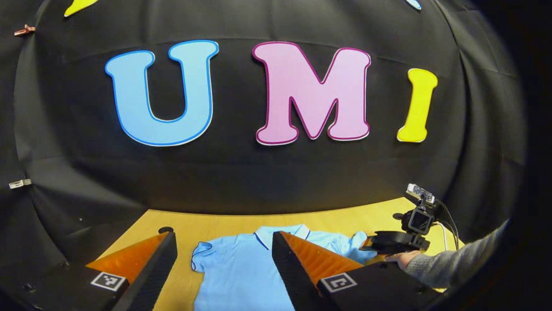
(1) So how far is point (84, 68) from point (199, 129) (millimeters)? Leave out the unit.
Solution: 458
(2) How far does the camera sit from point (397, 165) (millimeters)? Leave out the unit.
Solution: 654
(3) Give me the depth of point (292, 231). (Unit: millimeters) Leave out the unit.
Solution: 627
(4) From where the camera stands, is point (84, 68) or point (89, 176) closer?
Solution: point (84, 68)
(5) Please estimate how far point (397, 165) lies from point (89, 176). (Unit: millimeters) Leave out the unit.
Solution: 1119
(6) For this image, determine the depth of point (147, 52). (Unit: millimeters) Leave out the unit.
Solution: 389
